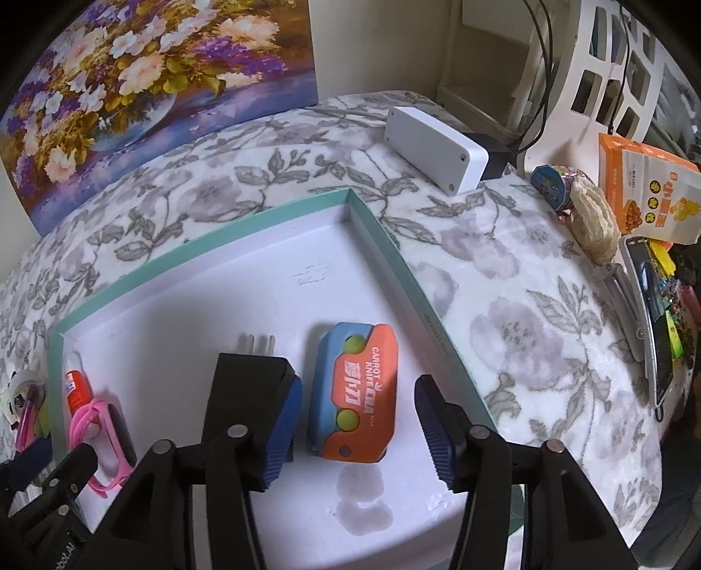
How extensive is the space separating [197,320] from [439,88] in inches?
21.97

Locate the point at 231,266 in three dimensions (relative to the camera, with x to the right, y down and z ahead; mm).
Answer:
(-88, -30, 176)

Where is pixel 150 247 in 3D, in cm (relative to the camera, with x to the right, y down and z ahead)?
(-18.9, -5.7, 19.0)

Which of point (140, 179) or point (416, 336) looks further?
point (140, 179)

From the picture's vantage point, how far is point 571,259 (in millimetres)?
192

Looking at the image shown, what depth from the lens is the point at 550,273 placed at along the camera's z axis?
0.183 m

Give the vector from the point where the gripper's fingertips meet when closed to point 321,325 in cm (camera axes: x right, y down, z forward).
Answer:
(-2.1, -2.6, 2.8)

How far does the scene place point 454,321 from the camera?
0.162 meters

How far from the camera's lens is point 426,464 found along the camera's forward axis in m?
0.122

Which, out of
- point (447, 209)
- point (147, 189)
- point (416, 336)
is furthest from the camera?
point (147, 189)

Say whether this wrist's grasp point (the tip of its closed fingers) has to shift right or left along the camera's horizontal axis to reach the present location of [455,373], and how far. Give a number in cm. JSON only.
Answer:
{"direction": "right", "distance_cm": 4.9}

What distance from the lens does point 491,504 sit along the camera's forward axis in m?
0.043

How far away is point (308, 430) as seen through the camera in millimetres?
116

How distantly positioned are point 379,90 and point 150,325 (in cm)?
48.8

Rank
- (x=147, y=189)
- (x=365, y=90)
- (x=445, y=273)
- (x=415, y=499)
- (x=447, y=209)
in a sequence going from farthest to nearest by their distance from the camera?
(x=365, y=90) → (x=147, y=189) → (x=447, y=209) → (x=445, y=273) → (x=415, y=499)

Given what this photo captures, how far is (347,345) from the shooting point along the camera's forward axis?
0.130 metres

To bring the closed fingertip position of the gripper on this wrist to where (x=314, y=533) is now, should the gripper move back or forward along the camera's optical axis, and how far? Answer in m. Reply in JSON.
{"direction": "back", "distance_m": 0.025}

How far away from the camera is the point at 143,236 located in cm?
19.7

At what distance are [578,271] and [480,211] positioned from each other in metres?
0.114

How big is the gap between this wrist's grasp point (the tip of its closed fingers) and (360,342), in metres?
0.020

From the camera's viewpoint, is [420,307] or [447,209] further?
[447,209]

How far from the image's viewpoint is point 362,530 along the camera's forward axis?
0.106 m

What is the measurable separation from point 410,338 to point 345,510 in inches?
4.07

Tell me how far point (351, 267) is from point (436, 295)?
0.193ft

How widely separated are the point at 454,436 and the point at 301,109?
16.22 inches

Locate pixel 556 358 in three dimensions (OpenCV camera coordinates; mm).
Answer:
(142, 35, 150)

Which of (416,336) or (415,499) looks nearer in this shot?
(415,499)
